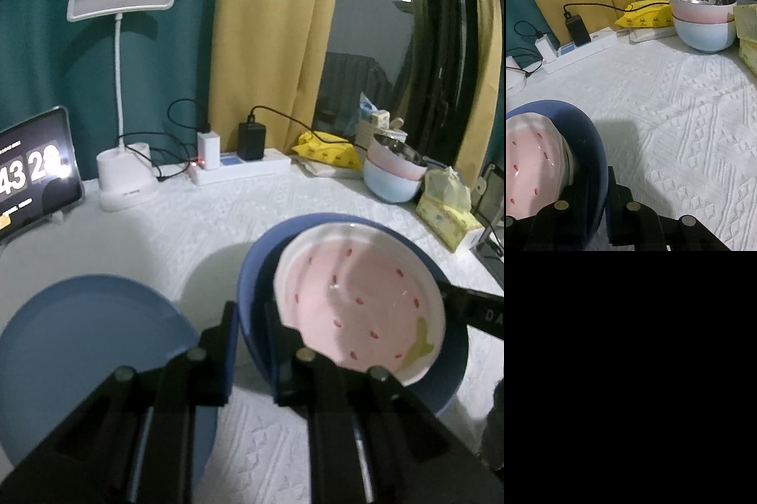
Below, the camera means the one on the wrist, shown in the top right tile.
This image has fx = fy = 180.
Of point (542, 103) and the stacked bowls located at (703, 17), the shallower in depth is point (542, 103).
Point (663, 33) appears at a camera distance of 34.0 centimetres.
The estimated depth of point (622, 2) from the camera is 36.0 centimetres.
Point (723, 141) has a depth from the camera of 17.7 centimetres.
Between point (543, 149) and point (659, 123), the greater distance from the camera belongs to point (659, 123).
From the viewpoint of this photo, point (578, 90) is 29.6 centimetres away.
